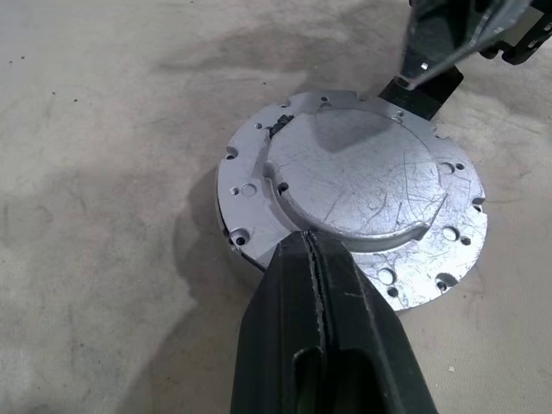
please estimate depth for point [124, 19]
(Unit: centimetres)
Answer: 20.0
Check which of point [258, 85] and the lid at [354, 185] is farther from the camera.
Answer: point [258, 85]
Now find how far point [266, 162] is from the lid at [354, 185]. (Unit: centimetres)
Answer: 3.0
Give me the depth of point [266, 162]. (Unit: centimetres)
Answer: 11.5
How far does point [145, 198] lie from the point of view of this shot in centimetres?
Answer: 13.6
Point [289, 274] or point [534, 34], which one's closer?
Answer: point [289, 274]
